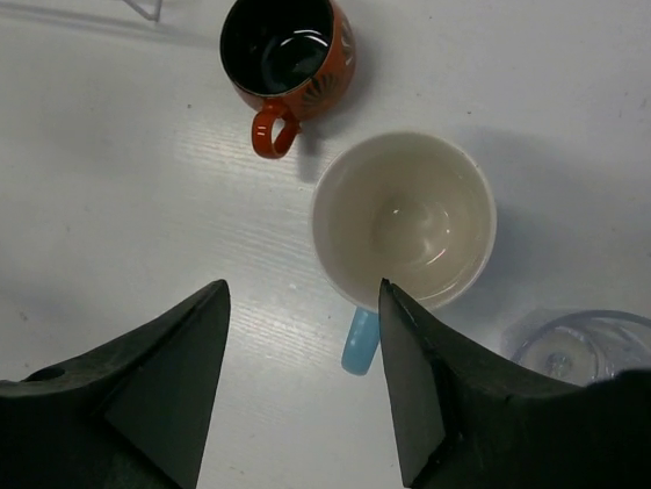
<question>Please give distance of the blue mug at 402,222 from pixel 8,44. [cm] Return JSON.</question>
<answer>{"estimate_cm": 37.3}</answer>
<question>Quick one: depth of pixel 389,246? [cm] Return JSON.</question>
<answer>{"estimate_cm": 28.8}</answer>
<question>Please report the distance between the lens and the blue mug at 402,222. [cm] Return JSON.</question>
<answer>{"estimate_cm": 28.9}</answer>
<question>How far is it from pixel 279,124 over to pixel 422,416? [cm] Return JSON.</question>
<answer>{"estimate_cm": 26.4}</answer>
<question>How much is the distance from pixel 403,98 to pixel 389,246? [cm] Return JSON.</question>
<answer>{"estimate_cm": 10.1}</answer>
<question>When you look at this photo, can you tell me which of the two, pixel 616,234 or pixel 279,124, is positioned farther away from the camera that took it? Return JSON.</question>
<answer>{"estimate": "pixel 279,124"}</answer>
